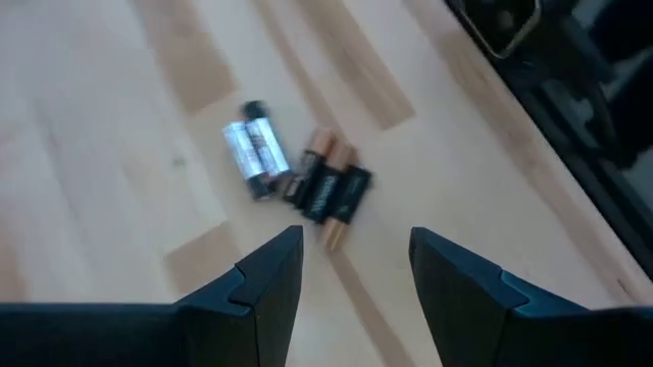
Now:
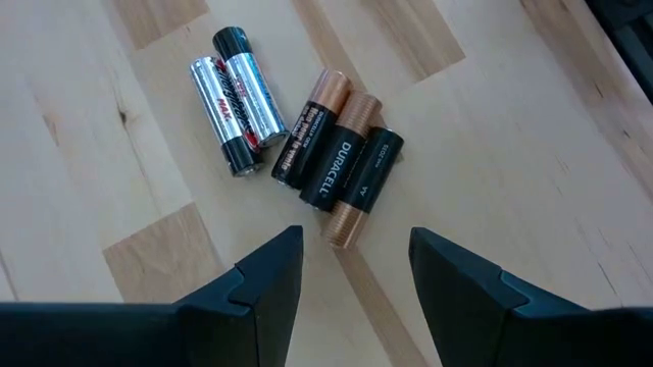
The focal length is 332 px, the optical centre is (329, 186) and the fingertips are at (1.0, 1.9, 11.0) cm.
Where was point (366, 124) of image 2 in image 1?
[346, 163]
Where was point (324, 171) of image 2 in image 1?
[317, 196]
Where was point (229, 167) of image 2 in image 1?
[251, 195]
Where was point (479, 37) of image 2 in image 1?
[425, 99]
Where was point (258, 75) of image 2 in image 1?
[271, 133]
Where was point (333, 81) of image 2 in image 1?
[322, 135]
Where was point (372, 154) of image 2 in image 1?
[350, 183]
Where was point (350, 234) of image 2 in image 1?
[336, 240]
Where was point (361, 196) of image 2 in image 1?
[343, 212]
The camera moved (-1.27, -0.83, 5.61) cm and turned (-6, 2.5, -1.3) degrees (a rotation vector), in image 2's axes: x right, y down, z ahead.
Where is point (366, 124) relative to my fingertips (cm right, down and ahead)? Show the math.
Match in image 1: (346, 163)
Lens distortion: small
Corrected for the turn = (346, 163) rotated by (6, -2.5, 1.3) degrees = (333, 128)
Disparity in x = 333 - 366 = -33 px
Pixels from centre = 333 - 329 = 4 px
Depth = (focal length * move right - pixels from centre * move ahead) / disparity = (332 * (-1.27) - 4 * 5.61) / (-33) = (-421.64 - 22.44) / (-33) = -444.08 / (-33) = 13.5 cm
Right of the camera = (x - centre x) * depth / focal length = (366 - 329) * 13.5 / 332 = 1.5 cm
Down from the camera = (y - centre y) * depth / focal length = (124 - 186) * 13.5 / 332 = -2.5 cm
Offset = (right, down, depth) - fingertips = (1.5, -2.5, 13.5) - (1.0, 1.9, 11.0) = (0.5, -4.4, 2.5) cm
Would closing now pinch that exact spot? no
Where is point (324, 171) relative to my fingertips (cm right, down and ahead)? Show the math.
Match in image 1: (317, 196)
Lens distortion: small
Corrected for the turn = (317, 196) rotated by (6, -2.5, 1.3) degrees = (303, 161)
Disparity in x = 303 - 324 = -21 px
Pixels from centre = 303 - 329 = -26 px
Depth = (focal length * move right - pixels from centre * move ahead) / disparity = (332 * (-1.27) - (-26) * 5.61) / (-21) = (-421.64 - (-145.86)) / (-21) = -275.78 / (-21) = 13.1 cm
Right of the camera = (x - centre x) * depth / focal length = (324 - 329) * 13.1 / 332 = -0.2 cm
Down from the camera = (y - centre y) * depth / focal length = (171 - 186) * 13.1 / 332 = -0.6 cm
Offset = (right, down, depth) - fingertips = (-0.2, -0.6, 13.1) - (1.0, 1.9, 11.0) = (-1.2, -2.5, 2.1) cm
Would closing now pinch that exact spot? no
